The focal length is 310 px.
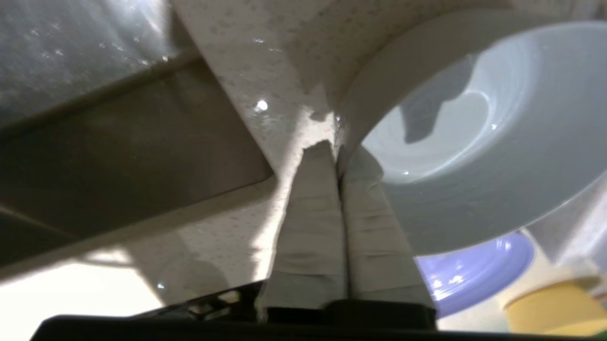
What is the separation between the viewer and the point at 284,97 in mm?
144

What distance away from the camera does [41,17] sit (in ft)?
0.919

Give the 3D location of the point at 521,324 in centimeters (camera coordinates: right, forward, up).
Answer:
(26.1, 36.3, -18.3)

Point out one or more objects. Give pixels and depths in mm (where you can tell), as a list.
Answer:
- yellow container (555, 302): 356 mm
- blue-white bowl (474, 132)

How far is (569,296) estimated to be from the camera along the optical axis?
359 mm

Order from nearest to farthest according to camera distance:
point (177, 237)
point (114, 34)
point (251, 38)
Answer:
1. point (251, 38)
2. point (177, 237)
3. point (114, 34)

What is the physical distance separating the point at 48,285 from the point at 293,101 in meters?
0.244

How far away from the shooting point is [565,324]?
33.9 cm

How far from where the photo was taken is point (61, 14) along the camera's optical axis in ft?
0.915

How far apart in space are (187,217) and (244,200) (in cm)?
4.2

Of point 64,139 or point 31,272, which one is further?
point 64,139

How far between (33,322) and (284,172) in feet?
0.908

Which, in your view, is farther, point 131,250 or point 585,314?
point 585,314

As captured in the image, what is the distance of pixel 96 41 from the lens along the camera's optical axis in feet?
0.967

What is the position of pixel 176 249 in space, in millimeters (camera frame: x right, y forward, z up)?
(-92, 219, -56)

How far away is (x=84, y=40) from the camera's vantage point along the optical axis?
294mm

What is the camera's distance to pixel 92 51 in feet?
0.984

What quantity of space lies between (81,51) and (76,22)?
2.7 centimetres
